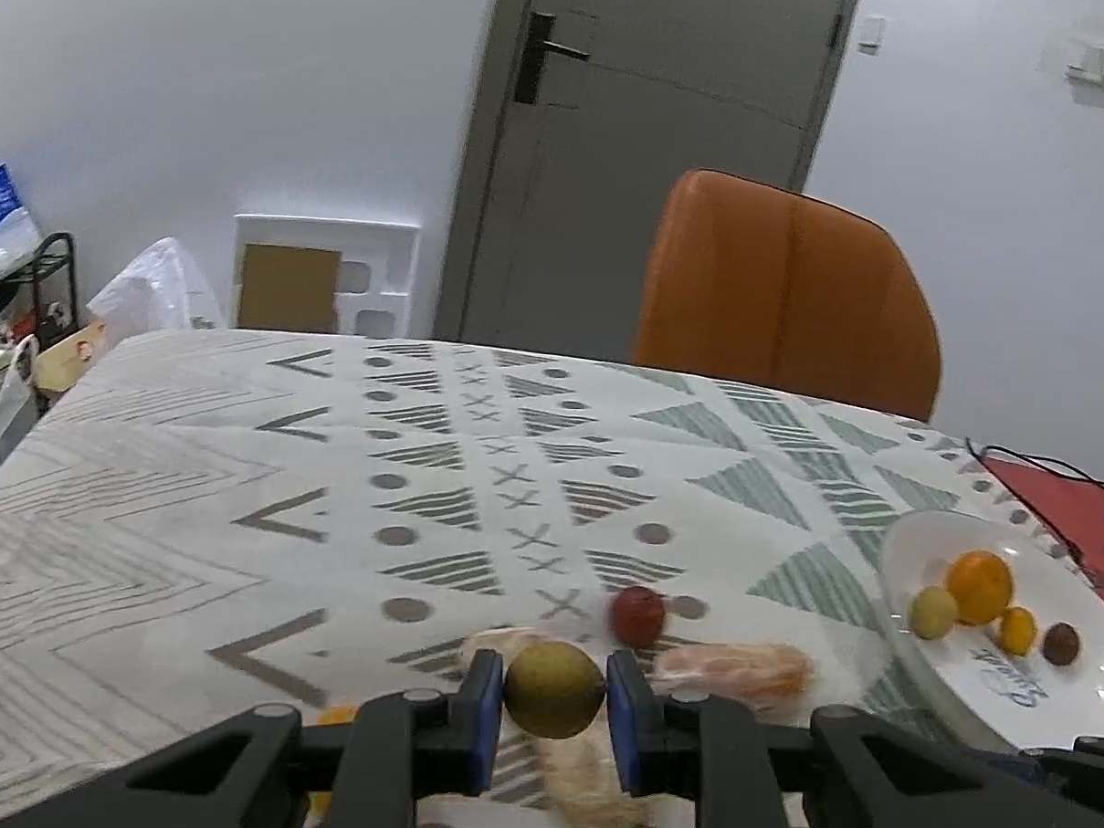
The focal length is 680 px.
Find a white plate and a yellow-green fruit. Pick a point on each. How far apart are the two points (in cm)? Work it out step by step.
White plate: at (999, 701), depth: about 27.9 cm
Yellow-green fruit: at (552, 685), depth: about 13.3 cm
Offset in the image plane: about 23.1 cm
Depth offset = 27.9 - 13.3 = 14.6 cm
Distance = sqrt(offset in the image plane^2 + depth offset^2) = sqrt(23.1^2 + 14.6^2) = 27.3 cm
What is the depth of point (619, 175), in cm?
152.6
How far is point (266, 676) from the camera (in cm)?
21.3
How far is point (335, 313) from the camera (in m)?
1.548
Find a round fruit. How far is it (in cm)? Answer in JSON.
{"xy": [978, 578], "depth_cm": 31.3}
